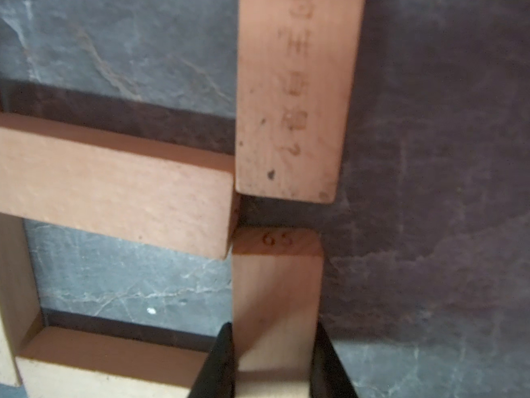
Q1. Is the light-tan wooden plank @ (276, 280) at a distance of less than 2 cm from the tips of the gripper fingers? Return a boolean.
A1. false

